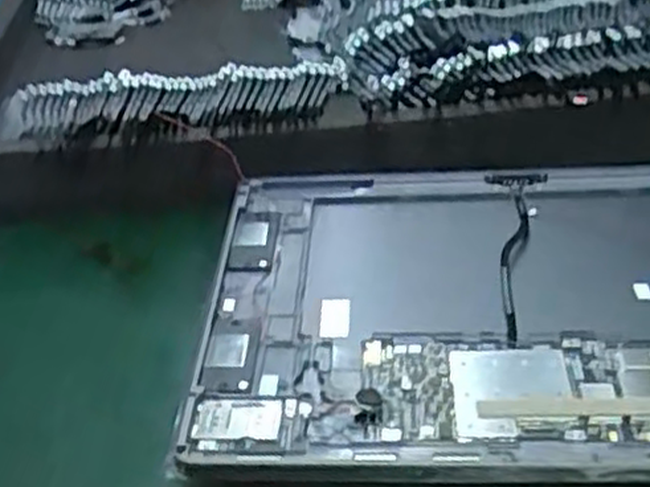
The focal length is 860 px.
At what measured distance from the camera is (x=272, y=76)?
433 millimetres

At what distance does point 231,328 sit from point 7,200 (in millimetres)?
159

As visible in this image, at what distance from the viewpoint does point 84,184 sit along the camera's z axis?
408mm

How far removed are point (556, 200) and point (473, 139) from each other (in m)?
0.051

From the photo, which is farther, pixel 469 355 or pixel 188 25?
pixel 188 25

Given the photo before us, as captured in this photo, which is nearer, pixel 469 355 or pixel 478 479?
pixel 478 479

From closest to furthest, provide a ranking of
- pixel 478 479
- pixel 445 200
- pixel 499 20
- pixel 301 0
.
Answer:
pixel 478 479
pixel 445 200
pixel 499 20
pixel 301 0

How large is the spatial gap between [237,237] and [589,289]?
14.7 cm

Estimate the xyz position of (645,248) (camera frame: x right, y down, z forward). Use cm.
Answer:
(13.2, 0.2, 36.0)

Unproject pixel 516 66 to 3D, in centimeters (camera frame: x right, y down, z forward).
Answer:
(10.0, -9.2, 44.8)

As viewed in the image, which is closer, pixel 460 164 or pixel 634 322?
pixel 634 322

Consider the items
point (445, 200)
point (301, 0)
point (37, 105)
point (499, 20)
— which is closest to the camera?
point (445, 200)

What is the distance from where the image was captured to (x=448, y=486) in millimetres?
267

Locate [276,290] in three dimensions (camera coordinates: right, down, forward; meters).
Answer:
(-0.020, 0.019, 0.346)

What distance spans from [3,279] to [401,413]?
0.218 meters

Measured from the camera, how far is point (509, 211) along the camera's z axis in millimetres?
385

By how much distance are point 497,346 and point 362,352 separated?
0.158 feet

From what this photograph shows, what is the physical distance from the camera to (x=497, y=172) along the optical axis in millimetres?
393

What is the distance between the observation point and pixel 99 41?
57.1 cm

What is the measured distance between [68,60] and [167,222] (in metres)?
0.219

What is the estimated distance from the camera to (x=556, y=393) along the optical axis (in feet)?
0.944

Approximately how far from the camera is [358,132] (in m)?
0.410

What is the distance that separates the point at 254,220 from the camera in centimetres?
37.8
